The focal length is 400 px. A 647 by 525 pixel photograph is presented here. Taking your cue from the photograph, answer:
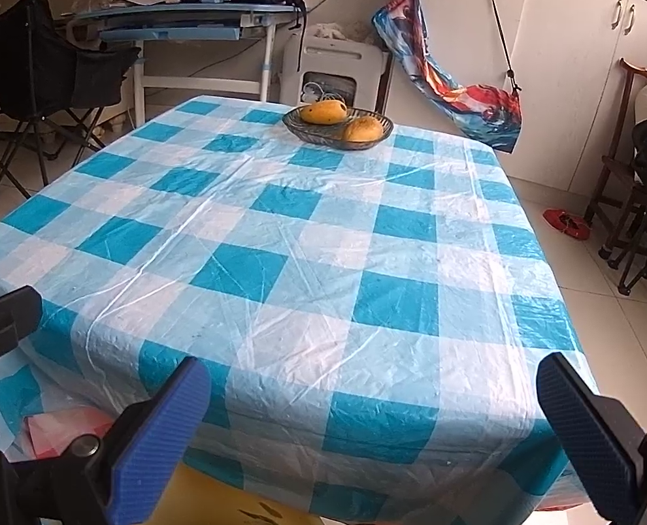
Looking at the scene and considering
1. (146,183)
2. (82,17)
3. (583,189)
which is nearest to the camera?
(146,183)

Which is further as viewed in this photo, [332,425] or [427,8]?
[427,8]

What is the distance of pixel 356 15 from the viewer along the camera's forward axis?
4.381ft

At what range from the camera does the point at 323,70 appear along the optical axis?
1.279m

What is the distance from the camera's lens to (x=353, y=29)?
1313mm

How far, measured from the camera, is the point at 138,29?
1.085 meters

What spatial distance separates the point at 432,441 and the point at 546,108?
1.402 meters

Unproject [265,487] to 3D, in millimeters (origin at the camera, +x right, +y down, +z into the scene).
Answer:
(-50, 176, 278)

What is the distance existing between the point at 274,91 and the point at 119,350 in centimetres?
140.0

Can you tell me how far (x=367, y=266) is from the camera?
290 millimetres

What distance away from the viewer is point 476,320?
246 mm

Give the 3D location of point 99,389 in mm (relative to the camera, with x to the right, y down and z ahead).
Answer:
(-155, 86, 235)

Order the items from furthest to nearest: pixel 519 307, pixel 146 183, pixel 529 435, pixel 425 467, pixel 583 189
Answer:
pixel 583 189, pixel 146 183, pixel 519 307, pixel 425 467, pixel 529 435

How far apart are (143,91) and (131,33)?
39.1cm

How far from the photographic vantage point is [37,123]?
84.1cm

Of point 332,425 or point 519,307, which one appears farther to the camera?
point 519,307

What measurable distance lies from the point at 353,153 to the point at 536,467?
1.293ft

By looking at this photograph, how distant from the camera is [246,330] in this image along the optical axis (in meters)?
0.228

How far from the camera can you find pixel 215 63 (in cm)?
150.1

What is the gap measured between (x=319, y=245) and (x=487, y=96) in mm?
1163

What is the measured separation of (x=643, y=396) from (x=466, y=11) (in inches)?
49.43

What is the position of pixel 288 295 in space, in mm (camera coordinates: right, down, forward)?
(-23, 21, 257)

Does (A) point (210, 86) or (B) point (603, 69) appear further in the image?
(A) point (210, 86)
